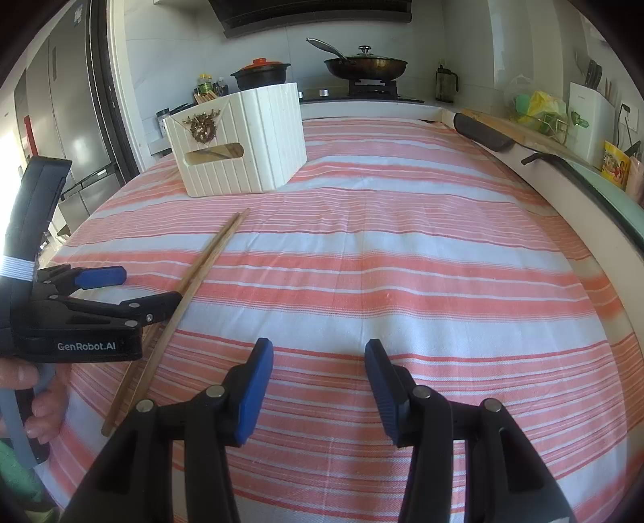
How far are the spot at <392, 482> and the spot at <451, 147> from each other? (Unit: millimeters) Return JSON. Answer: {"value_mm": 506}
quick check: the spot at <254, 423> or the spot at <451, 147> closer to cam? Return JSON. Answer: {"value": "spot at <254, 423>"}
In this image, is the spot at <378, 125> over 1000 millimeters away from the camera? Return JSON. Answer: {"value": false}
